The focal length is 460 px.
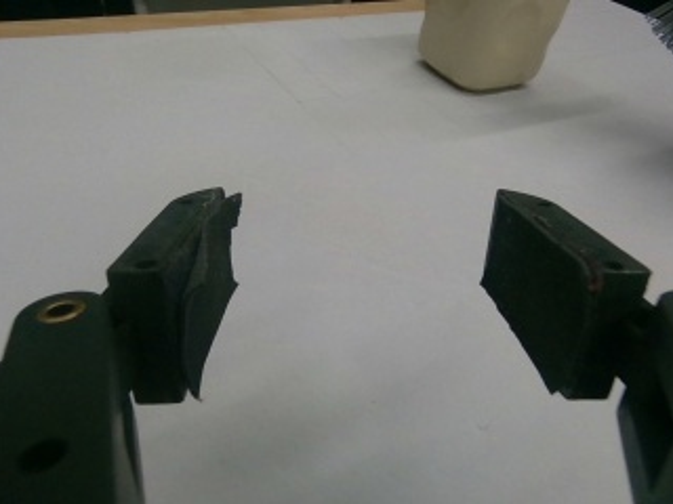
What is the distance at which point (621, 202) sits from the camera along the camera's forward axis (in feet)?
0.863

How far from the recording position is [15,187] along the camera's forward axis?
0.694 feet

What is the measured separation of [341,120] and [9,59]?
0.756 ft

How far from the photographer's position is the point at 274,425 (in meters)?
0.145

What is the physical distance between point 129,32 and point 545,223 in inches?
15.14

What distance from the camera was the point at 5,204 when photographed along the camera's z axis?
20.3 cm

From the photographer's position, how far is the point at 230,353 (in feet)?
0.531

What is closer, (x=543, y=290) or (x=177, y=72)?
(x=543, y=290)

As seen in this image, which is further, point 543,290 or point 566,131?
point 566,131

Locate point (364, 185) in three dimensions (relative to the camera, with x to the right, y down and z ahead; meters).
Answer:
(0.015, -0.036, 0.245)

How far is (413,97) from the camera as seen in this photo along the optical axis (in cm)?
33.3

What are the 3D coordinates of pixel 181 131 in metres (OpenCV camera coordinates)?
(-0.090, -0.071, 0.265)

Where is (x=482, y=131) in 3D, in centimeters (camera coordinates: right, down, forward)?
(9.9, -8.2, 30.8)

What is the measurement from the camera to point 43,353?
0.207ft

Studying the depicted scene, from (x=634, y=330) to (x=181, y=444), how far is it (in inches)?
4.84

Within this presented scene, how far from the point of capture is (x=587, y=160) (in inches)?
11.57

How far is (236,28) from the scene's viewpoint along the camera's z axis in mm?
394

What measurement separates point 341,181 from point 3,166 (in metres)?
0.169

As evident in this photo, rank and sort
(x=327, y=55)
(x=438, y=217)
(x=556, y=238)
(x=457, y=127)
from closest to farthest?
(x=556, y=238) → (x=438, y=217) → (x=457, y=127) → (x=327, y=55)

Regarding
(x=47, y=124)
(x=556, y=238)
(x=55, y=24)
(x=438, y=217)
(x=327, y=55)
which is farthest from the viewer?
(x=55, y=24)

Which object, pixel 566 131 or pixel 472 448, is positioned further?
pixel 566 131

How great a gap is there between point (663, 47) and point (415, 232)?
46.9cm

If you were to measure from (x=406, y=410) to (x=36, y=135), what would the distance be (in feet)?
0.781
